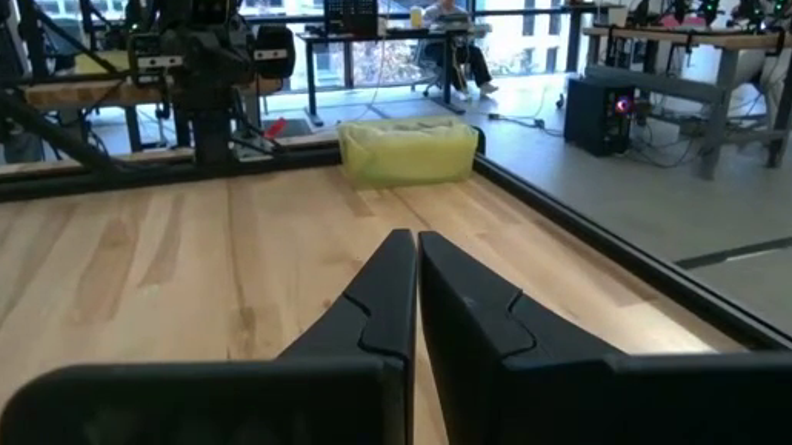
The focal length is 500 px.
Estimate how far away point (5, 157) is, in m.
1.362
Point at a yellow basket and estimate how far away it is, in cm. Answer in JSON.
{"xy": [414, 151], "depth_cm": 67.3}
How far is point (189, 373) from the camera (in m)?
0.034
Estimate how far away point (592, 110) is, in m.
3.437
